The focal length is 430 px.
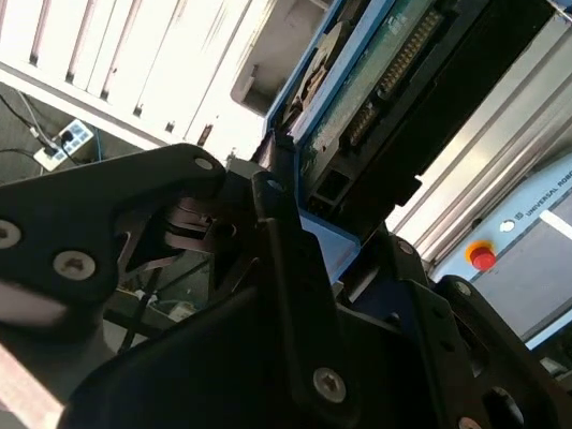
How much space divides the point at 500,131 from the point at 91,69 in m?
0.473

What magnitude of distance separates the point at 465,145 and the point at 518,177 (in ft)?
0.290

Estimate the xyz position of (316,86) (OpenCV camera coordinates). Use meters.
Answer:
(0.012, -0.053, 0.175)

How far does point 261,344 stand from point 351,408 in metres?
0.019

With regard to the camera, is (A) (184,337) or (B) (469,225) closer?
(A) (184,337)

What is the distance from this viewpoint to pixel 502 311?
61.2 centimetres

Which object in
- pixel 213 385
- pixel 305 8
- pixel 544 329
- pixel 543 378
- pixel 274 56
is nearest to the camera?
pixel 213 385

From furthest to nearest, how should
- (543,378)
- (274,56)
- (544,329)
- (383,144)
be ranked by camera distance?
1. (544,329)
2. (274,56)
3. (383,144)
4. (543,378)

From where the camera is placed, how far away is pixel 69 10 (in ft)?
1.419

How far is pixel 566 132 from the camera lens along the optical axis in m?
0.492

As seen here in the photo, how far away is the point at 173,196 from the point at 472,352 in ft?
0.273

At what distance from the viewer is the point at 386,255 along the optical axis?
4.88 inches

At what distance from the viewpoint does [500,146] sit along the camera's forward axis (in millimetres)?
505

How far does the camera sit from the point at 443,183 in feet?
1.754

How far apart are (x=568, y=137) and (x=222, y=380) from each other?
564 mm

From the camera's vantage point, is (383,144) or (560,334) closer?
(383,144)

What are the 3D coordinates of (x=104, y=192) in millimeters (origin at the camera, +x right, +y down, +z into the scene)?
(-36, -4, 85)

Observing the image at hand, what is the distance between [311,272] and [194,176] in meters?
0.038

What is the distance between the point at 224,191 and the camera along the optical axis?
0.114 m

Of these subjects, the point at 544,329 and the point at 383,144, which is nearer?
the point at 383,144

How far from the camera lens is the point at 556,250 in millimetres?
549

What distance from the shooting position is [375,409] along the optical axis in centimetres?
7.3

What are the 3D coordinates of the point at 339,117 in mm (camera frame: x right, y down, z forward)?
(17, -30, 131)
